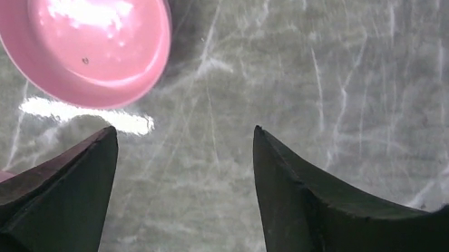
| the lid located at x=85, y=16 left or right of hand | left |
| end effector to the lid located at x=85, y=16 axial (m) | 0.106 |
